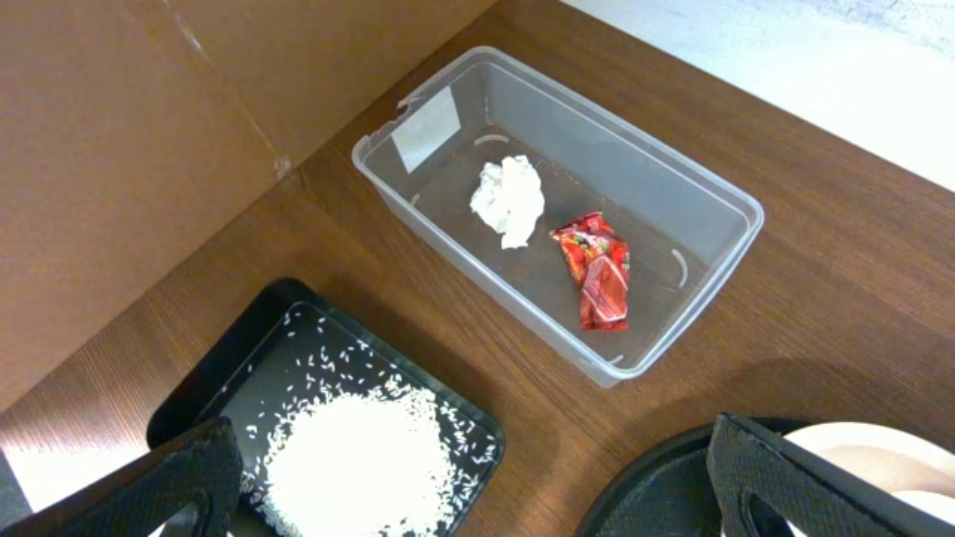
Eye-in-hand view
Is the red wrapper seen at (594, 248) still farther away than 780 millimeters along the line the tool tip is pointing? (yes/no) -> No
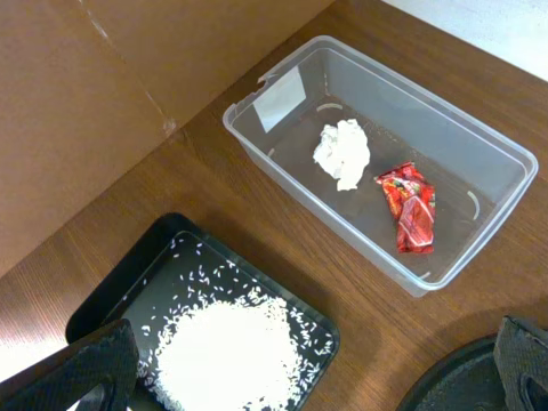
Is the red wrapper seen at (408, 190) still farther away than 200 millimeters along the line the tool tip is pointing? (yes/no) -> Yes
